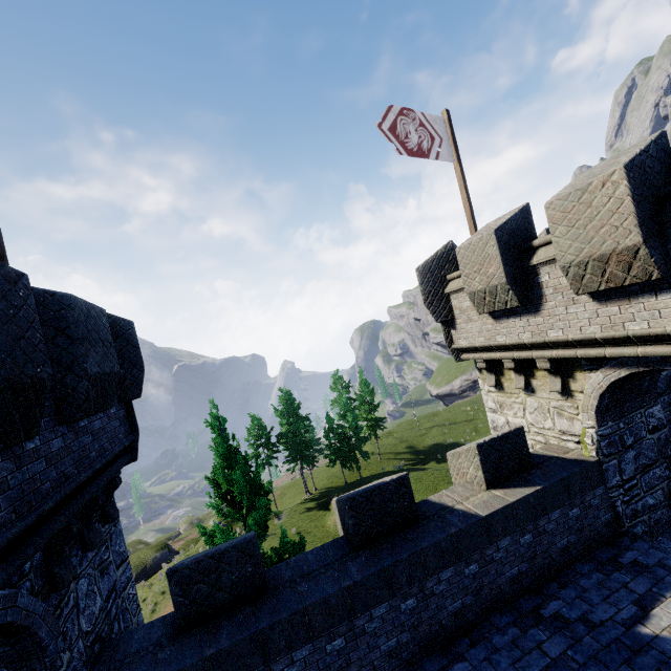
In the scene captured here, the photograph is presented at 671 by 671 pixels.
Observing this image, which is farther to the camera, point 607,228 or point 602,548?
point 602,548

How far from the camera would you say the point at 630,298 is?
573cm

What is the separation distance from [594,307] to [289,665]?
785cm

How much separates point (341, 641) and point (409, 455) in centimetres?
4542

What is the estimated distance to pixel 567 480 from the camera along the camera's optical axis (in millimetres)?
6875

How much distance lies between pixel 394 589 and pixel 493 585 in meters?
2.03

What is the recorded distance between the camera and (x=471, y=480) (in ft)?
24.4

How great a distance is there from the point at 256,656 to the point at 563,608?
17.2 feet

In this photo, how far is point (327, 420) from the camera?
130 ft

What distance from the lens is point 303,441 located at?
40.7 m

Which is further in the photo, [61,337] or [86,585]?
[86,585]

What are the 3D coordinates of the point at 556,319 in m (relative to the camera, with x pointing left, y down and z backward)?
(-4.65, -0.34, -7.07)

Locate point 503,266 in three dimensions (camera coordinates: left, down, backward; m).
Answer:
(-3.71, -1.52, -7.41)

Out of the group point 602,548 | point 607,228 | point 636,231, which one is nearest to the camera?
point 636,231

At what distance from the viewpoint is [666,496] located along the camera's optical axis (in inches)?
303

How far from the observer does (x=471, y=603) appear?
5.97 m

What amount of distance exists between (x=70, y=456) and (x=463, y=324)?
30.3 feet

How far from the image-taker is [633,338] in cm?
581

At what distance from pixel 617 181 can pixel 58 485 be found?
353 inches

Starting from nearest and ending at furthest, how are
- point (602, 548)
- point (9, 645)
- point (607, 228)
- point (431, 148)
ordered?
point (9, 645)
point (607, 228)
point (602, 548)
point (431, 148)

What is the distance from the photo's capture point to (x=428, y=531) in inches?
242

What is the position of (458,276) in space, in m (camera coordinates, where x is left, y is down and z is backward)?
(-3.51, -1.69, -9.55)

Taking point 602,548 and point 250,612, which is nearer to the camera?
point 250,612
